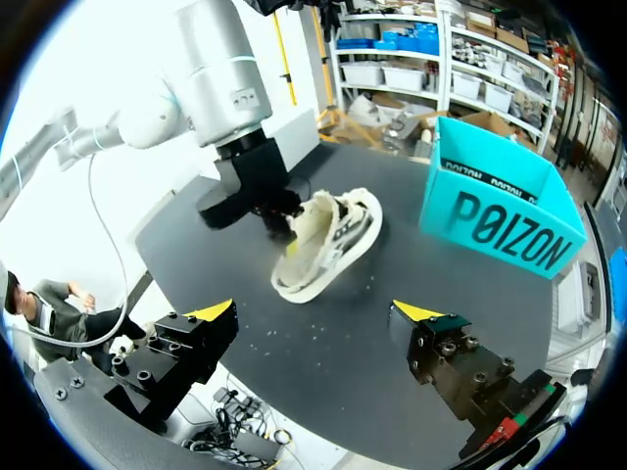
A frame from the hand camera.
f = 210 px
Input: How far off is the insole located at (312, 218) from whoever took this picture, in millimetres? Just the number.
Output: 322
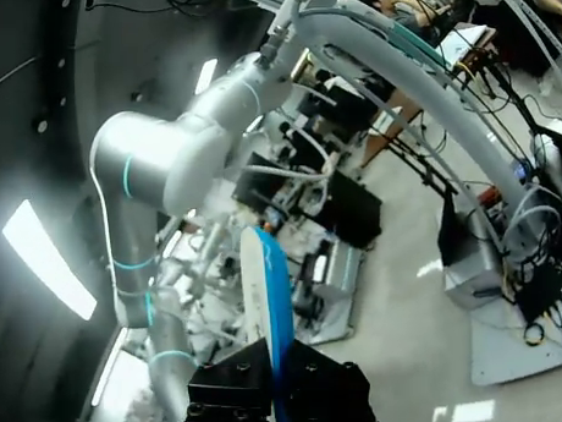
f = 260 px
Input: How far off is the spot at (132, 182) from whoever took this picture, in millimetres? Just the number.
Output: 297
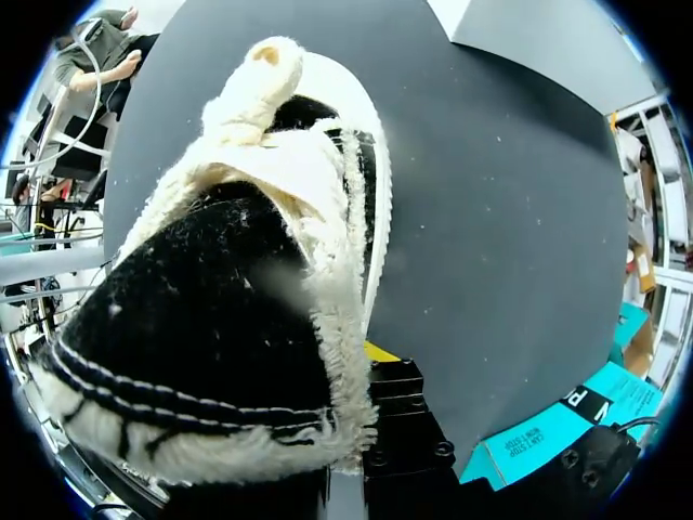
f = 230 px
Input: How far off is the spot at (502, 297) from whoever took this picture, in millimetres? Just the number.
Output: 137
